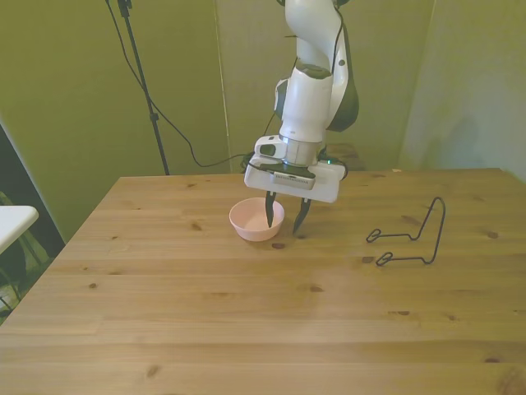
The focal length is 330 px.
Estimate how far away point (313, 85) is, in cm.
57.1
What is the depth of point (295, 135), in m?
0.609
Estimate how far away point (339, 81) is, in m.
0.695
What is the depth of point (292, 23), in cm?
73.3
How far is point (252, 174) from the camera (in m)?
0.679
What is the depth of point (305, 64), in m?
0.602
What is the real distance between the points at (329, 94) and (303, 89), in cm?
5.3
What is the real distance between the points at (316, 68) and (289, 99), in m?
0.070
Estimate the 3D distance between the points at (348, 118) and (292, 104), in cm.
14.8
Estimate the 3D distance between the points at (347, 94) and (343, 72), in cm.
6.3
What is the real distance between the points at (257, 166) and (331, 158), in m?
0.151
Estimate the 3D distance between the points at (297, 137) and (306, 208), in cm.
16.7
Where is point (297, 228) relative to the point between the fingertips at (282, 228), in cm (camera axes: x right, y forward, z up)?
3.2, -1.9, 0.2
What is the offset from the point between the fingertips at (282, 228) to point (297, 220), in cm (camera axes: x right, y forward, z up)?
3.3, -2.7, 2.1
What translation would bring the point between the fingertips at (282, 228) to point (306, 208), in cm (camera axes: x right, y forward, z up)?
4.9, -4.1, 4.6
